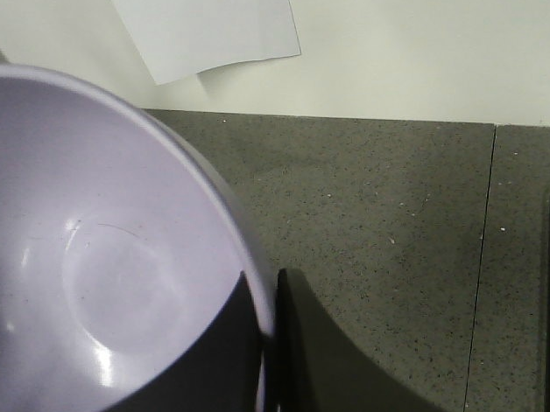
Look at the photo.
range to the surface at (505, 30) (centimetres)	44.1
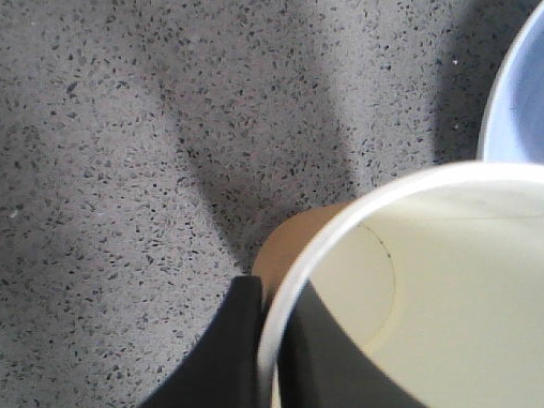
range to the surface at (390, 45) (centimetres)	22.9
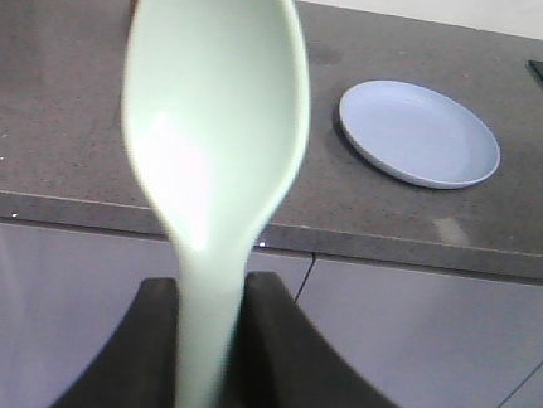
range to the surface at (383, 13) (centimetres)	118.8
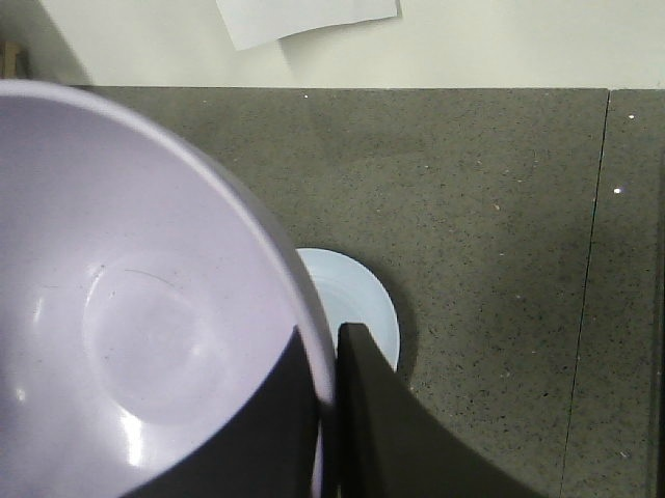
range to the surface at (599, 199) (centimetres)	51.4
